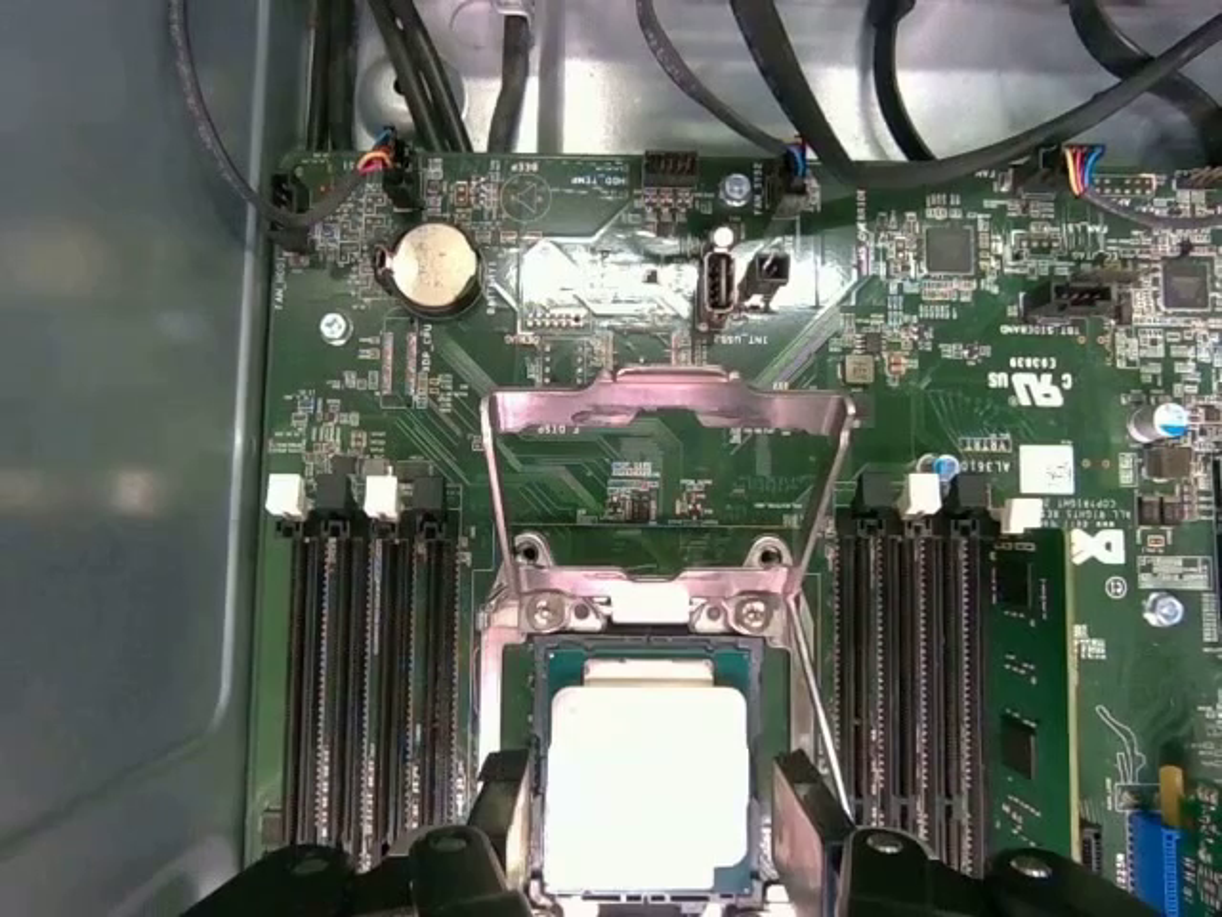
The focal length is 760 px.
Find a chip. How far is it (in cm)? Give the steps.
Position in the image: (948, 243)
Endpoints: (949, 226), (949, 274)
Apparent size = 274 − 226 = 48 px
Physical size ≈ 1.2 cm
Distance = focal length × physical size ÷ apparent size = 760 × 1.2 ÷ 48 = 19.0 cm
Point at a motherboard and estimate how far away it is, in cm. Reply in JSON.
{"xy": [995, 526], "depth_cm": 16.5}
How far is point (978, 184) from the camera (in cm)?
18.3
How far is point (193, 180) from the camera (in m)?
0.151
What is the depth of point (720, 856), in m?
0.163
